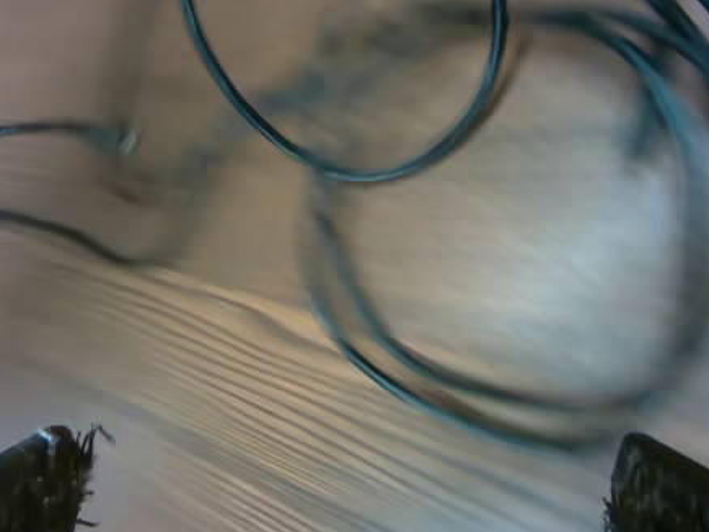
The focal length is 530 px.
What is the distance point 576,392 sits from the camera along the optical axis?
17.7cm

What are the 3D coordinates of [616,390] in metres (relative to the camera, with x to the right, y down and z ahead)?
(0.086, 0.041, 0.171)

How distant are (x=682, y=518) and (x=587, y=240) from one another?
11.7cm

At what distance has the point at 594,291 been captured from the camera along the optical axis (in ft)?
0.581

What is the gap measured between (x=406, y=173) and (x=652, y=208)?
90 mm

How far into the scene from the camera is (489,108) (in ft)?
0.657

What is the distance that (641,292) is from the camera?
17.0 centimetres

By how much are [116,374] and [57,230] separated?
10.4 centimetres

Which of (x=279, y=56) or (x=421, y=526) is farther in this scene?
(x=279, y=56)

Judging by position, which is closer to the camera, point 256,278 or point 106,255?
point 256,278

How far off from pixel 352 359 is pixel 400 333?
0.024 metres

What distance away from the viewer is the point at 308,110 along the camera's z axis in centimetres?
24.2

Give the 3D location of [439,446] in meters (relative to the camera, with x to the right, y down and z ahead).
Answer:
(0.032, 0.067, 0.198)

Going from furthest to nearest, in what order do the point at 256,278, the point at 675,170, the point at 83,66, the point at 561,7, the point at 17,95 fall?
the point at 17,95 → the point at 83,66 → the point at 256,278 → the point at 561,7 → the point at 675,170

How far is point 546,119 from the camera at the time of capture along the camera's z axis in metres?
0.190

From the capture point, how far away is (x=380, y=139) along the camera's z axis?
8.74 inches

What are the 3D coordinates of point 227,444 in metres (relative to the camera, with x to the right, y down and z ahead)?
(-0.059, 0.083, 0.246)

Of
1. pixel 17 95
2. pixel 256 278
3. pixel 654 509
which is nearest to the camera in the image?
pixel 654 509

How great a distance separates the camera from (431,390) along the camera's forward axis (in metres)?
0.201

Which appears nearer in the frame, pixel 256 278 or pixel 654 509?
pixel 654 509

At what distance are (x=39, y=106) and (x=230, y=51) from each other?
165mm

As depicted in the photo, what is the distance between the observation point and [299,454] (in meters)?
0.227

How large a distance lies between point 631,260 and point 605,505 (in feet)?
0.262
